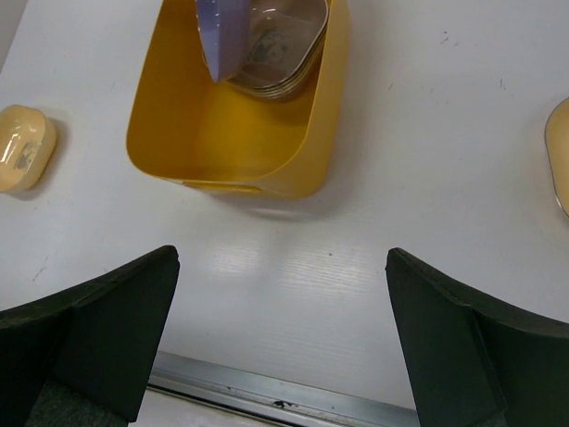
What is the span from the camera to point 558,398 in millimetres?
55

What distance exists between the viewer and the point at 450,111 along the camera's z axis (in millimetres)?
391

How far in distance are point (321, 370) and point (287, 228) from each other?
15.5 cm

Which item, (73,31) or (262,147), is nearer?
(262,147)

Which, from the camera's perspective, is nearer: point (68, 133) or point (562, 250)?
point (562, 250)

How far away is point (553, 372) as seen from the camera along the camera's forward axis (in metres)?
0.05

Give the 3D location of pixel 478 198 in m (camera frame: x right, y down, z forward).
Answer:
(0.195, -0.015, 0.358)

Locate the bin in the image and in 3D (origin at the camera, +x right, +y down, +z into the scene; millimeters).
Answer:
(235,129), at (-64, -111, 480)

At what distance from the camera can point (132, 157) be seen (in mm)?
378

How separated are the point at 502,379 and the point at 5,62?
94.0 centimetres

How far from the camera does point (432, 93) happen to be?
0.40 metres

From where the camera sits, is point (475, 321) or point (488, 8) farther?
point (488, 8)

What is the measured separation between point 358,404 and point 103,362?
12.55 inches

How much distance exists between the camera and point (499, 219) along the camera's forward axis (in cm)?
34.7

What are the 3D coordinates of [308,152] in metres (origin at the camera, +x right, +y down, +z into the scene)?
(0.021, -0.055, 0.329)

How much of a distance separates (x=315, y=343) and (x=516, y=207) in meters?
0.24

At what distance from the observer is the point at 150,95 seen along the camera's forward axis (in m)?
0.41

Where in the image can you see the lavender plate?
(220,27)

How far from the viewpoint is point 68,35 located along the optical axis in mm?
674
